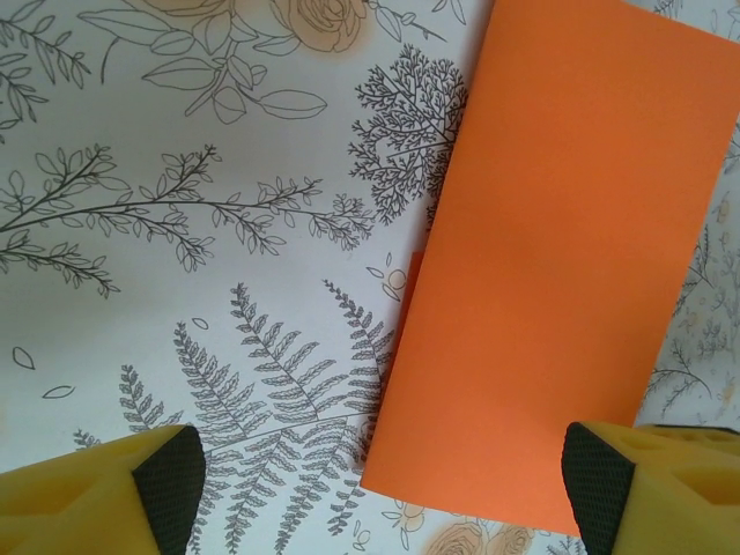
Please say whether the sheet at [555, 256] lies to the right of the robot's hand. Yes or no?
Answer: Yes
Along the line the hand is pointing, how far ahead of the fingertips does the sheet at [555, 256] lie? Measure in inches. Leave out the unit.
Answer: 3.0
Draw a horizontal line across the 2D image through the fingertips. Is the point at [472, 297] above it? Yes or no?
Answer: Yes
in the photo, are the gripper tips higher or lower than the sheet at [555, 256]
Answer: Lower
